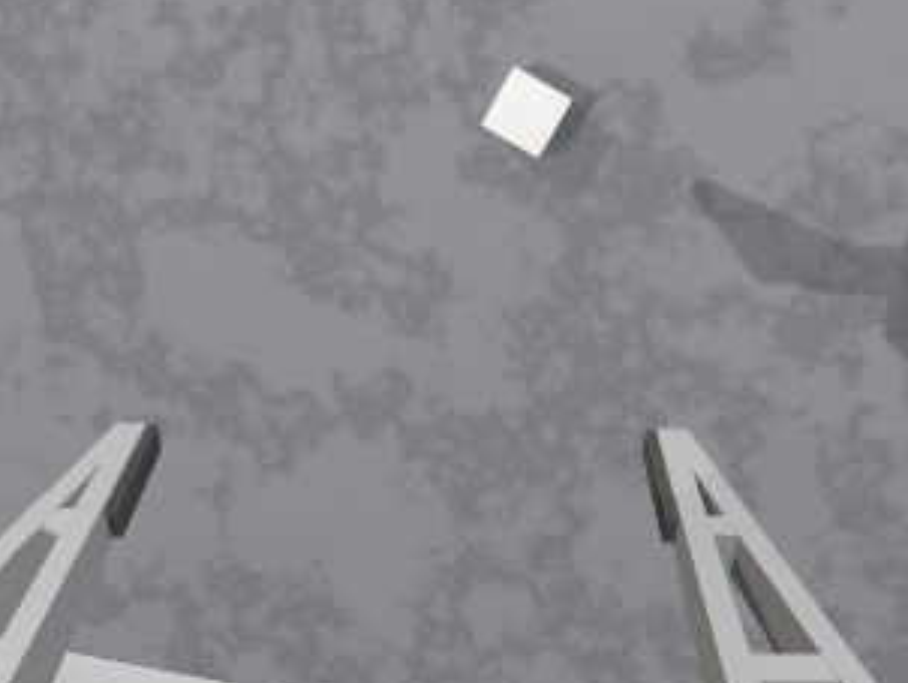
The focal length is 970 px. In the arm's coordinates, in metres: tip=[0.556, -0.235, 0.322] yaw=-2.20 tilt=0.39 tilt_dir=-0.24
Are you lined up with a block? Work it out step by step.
Block: at (527, 112)
Going straight down, the gripper lands at: (546, 236)
Offset right in the picture ≈ -0.006 m
Offset up in the picture ≈ 0.047 m
Picture right, in the arm's axes = (cos(yaw), sin(yaw)) = (cos(-2.20), sin(-2.20)) = (-0.589, -0.808)
Picture up, in the arm's axes = (-sin(yaw), cos(yaw)) = (0.808, -0.589)
Move = offset right · picture right + offset up · picture up = -0.006 · (-0.589, -0.808) + 0.047 · (0.808, -0.589) = (0.042, -0.023) m
New position = tip + move = (0.556, -0.235) + (0.042, -0.023) = (0.598, -0.258) m
Length of the move = √(0.042² + (-0.023)²) = 0.048 m
Lined up (within 0.02 m)? 0.048 ≥ 0.02, so no
